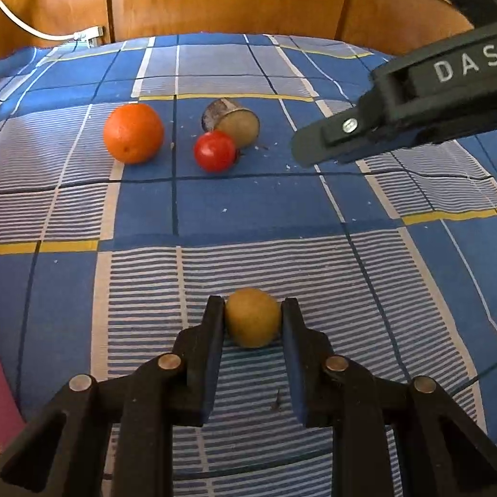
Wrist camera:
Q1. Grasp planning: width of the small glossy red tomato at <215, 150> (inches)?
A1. 1.0 in

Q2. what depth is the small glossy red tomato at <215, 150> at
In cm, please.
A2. 16.9 cm

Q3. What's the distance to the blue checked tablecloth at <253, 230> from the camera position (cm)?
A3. 15.6 cm

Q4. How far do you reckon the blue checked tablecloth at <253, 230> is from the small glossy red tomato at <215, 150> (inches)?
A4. 2.1 in

